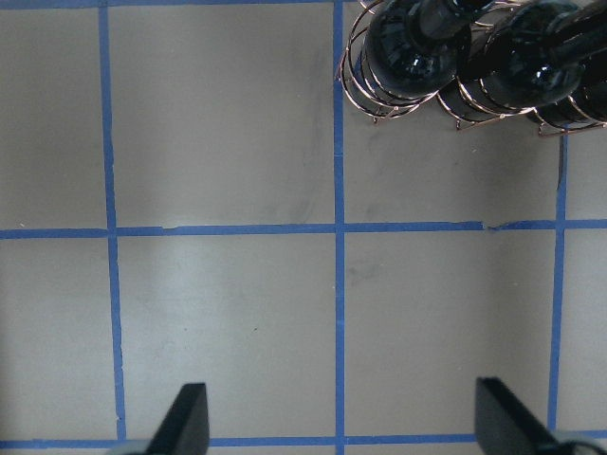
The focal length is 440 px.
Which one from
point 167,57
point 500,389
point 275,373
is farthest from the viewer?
point 275,373

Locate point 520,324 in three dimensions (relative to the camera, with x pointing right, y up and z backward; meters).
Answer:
(0.231, -0.110, -0.480)

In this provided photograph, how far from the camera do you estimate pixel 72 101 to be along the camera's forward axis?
45.8 centimetres

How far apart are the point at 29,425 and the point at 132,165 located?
0.316 meters

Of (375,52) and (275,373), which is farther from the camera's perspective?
(275,373)

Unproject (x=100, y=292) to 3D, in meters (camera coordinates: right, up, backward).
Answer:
(-0.227, -0.073, -0.475)

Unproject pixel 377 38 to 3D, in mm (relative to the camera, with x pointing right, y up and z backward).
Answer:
(47, 128, -301)

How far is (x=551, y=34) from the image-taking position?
0.914ft

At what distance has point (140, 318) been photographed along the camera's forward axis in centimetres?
47.8

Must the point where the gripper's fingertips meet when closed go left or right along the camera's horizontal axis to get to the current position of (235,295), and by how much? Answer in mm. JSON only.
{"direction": "left", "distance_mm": 91}

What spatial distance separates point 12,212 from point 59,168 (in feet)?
0.232

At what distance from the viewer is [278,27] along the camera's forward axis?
45.2 cm

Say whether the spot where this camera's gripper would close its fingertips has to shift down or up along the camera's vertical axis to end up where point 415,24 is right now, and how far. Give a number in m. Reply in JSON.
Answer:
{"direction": "up", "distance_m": 0.189}

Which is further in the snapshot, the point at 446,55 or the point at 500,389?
the point at 446,55

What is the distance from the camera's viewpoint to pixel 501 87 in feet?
1.034

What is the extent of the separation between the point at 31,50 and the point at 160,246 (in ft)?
0.798

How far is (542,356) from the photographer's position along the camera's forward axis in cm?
48.3

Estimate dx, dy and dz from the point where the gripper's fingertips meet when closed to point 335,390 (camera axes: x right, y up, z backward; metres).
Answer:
(0.018, -0.123, -0.326)

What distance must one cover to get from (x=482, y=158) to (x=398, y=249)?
0.427ft

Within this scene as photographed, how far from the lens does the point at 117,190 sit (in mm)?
466

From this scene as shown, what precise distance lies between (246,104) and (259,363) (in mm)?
280

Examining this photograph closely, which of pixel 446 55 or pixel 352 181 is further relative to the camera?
pixel 352 181

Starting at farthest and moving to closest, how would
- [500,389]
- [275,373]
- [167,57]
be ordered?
[275,373] > [167,57] > [500,389]

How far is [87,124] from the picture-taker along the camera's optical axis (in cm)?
46.0

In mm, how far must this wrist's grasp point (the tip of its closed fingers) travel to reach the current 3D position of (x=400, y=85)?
227

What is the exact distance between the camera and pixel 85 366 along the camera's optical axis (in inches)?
19.00

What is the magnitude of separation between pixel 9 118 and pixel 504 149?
1.716ft
